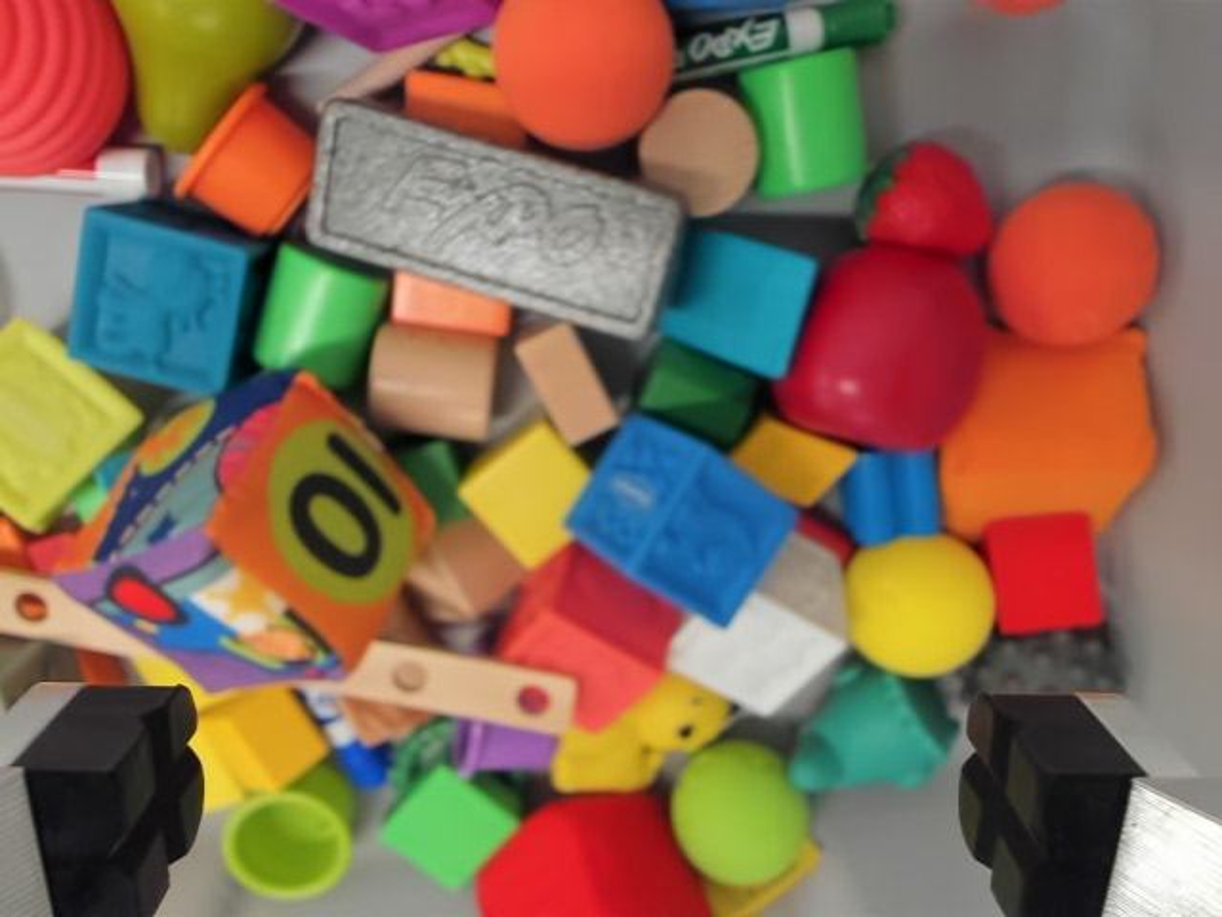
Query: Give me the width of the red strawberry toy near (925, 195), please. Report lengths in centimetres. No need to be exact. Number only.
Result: 5
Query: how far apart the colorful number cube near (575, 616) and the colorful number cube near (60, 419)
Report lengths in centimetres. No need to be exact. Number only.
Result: 20
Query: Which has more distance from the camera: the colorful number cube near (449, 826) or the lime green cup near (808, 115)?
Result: colorful number cube
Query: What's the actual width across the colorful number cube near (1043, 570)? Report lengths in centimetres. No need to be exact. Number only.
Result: 4
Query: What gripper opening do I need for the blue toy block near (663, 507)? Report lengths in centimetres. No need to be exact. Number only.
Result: 5
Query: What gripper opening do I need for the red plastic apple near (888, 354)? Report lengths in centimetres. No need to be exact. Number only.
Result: 7
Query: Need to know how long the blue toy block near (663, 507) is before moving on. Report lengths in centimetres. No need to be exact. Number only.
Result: 7
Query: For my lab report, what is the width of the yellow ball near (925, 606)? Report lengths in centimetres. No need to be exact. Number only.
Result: 6
